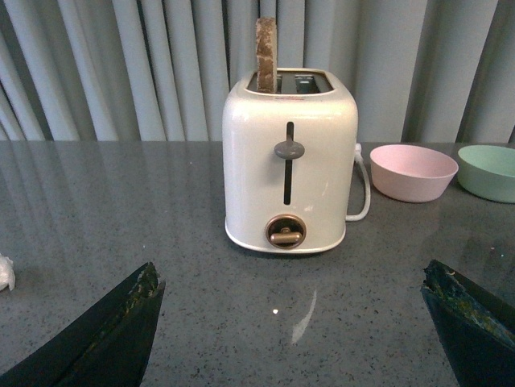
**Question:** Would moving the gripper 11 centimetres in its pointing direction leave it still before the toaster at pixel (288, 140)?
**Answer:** yes

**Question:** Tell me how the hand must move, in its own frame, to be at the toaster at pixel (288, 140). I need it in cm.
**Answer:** You'd move 1.7 centimetres right, 2.2 centimetres down and 17.5 centimetres forward.

